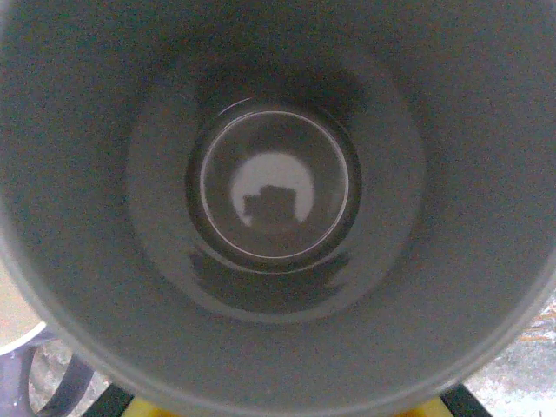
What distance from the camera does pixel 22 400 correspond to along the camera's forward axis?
129 millimetres

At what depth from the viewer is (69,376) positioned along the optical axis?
6.28 inches

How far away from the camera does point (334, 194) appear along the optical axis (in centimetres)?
13.1

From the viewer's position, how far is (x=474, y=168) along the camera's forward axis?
0.066 meters

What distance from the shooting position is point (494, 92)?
0.199 ft

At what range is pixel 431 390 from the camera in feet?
0.147

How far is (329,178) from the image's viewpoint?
13.1cm

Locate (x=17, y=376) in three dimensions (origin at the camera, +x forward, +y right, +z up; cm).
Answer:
(12.7, -10.0, -6.3)

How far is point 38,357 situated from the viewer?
20.0cm

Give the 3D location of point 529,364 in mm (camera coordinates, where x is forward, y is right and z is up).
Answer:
(177, 130, -82)

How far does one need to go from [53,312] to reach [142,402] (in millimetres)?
21

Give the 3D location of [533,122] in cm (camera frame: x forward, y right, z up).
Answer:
(5.5, 4.1, 1.4)

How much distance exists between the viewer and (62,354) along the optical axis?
199 millimetres
